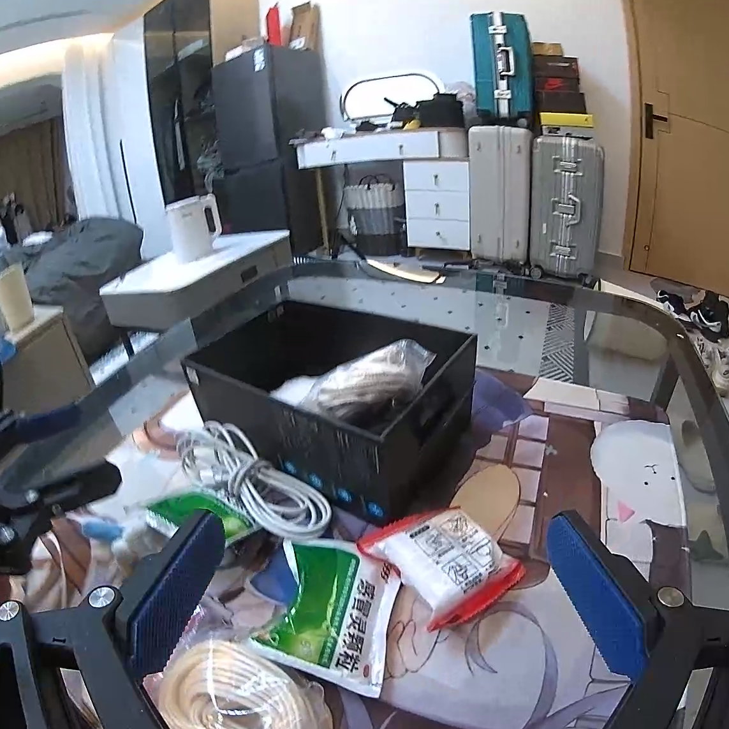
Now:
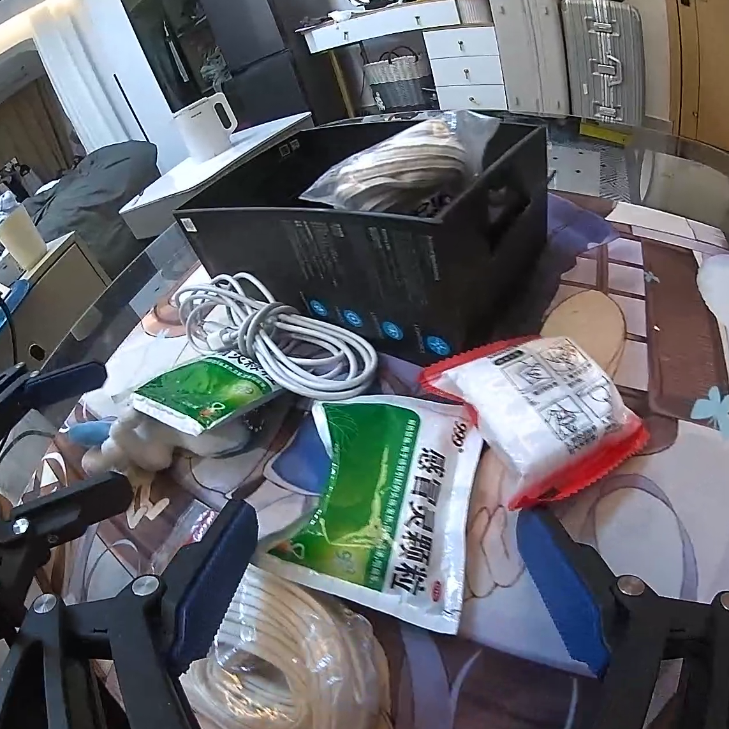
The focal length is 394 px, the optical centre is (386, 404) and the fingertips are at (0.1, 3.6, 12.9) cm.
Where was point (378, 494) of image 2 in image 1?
[329, 607]
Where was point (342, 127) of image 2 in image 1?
[320, 305]
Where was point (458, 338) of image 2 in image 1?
[388, 509]
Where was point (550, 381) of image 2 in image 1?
[448, 546]
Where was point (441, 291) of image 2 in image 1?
[379, 479]
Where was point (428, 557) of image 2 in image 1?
[361, 649]
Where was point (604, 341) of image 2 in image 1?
[500, 507]
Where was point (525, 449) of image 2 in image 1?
[433, 592]
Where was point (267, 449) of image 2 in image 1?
[246, 568]
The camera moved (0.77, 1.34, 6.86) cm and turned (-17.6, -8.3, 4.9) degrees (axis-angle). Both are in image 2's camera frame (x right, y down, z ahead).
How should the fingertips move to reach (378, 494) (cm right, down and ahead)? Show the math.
Same point in image 1: (329, 607)
Lens distortion: too large to triangulate
Estimated depth ≈ 12.4 cm
Right of the camera = (x - centre x) · depth / focal length = (378 - 386) · 12.4 / 394 = -0.3 cm
Down from the camera = (y - centre y) · depth / focal length = (494 - 404) · 12.4 / 394 = 2.8 cm
Offset = (right, down, depth) - fingertips = (-0.3, 2.8, 12.4) - (0.1, 3.6, 12.9) = (-0.4, -0.8, -0.5) cm
Between the fingers? yes
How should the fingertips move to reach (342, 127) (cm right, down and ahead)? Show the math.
Same point in image 1: (320, 305)
Lens distortion: too large to triangulate
Estimated depth ≈ 21.3 cm
Right of the camera ≈ -3.0 cm
Down from the camera ≈ -18.5 cm
Offset = (right, down, depth) - fingertips = (-3.0, -18.5, 21.3) - (0.1, 3.6, 12.9) = (-3.1, -22.1, 8.4) cm
Between the fingers? no
